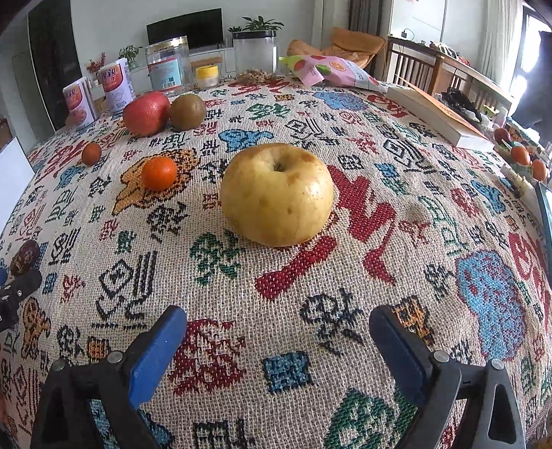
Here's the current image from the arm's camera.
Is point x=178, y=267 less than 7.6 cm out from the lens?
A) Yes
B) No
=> B
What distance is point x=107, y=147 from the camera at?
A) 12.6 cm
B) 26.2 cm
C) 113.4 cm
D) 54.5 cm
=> B
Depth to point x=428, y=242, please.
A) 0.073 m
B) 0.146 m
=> B
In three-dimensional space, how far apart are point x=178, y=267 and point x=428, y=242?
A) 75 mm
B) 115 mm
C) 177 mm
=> C
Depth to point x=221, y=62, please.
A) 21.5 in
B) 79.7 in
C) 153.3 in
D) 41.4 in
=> B
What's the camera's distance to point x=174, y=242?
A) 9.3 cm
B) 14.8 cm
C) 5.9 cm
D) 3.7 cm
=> B
